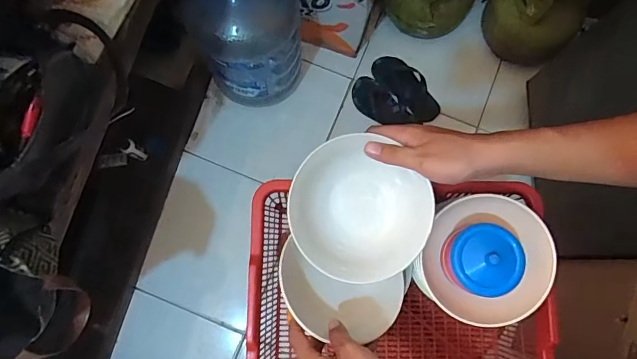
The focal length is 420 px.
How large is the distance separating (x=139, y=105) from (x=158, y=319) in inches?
23.22

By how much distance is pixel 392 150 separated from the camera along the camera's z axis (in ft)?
1.437

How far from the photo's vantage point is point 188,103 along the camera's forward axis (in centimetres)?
122.8

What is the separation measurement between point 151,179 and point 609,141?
3.611ft

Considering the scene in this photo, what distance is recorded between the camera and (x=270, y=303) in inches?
23.07

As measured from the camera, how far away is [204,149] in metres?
1.269

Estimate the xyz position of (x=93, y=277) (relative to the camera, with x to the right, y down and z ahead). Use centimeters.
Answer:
(-58.2, 25.4, 107.9)

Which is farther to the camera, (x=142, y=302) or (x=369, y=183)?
(x=142, y=302)

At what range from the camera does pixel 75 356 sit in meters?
1.019

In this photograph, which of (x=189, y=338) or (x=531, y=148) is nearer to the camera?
(x=531, y=148)

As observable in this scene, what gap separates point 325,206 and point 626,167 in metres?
0.286

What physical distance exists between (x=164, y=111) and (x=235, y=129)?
0.210m

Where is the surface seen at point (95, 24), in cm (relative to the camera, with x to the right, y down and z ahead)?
(-38.7, -27.0, 72.4)

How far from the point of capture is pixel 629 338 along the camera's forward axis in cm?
76.1

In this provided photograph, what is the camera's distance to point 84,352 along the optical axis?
1033 millimetres

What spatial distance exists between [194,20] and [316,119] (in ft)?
1.597

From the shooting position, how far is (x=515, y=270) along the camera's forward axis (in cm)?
44.7

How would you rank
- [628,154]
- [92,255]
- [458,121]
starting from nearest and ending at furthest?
[628,154], [92,255], [458,121]

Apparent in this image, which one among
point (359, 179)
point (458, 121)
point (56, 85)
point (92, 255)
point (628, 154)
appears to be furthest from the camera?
point (458, 121)

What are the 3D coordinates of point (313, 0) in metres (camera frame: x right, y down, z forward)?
(-0.013, -0.462, 1.078)

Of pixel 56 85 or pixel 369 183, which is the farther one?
pixel 56 85

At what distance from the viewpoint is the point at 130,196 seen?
1.153 meters

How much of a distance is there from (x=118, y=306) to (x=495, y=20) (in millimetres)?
1295
